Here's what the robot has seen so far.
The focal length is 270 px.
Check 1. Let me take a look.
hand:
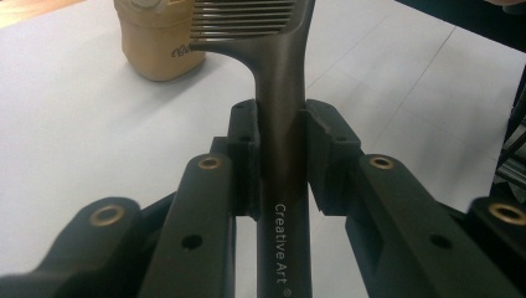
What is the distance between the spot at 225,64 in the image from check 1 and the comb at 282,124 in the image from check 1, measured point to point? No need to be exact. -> 0.24 meters.
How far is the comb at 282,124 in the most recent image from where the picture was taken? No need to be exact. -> 0.10 meters.
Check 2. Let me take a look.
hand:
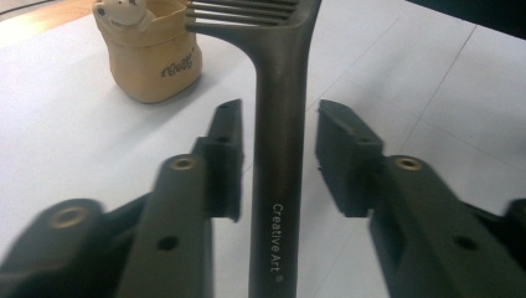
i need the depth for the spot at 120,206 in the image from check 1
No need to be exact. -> 0.07 meters.
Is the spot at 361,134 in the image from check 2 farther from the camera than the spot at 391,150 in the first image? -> No.
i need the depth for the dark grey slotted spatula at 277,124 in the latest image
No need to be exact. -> 0.09 meters.
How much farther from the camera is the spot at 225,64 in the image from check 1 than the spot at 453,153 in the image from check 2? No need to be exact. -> 0.06 meters.
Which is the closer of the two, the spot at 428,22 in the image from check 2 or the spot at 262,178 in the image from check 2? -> The spot at 262,178 in the image from check 2.
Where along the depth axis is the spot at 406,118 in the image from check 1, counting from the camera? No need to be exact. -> 0.29 meters.
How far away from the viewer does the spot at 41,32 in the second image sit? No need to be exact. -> 0.34 meters.
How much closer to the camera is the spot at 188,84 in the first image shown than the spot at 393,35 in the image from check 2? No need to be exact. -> 0.08 meters.
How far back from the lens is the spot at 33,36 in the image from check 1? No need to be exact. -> 0.30 meters.
